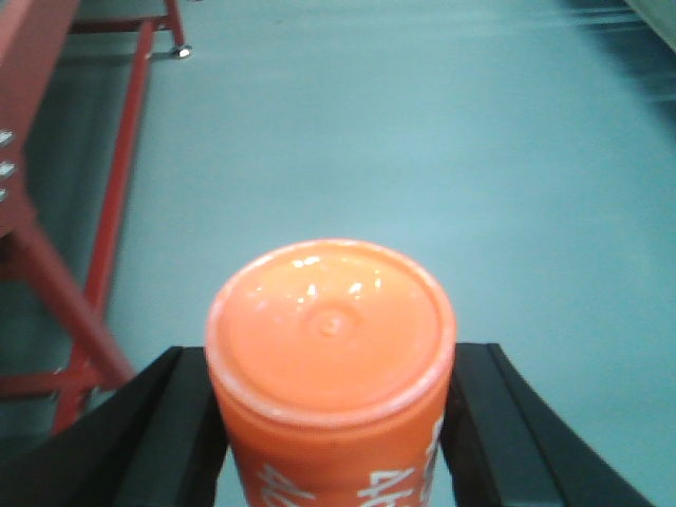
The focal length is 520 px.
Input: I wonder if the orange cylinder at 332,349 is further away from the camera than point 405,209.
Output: no
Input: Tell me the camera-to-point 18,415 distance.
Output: 118 centimeters
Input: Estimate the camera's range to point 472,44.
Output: 212 centimeters
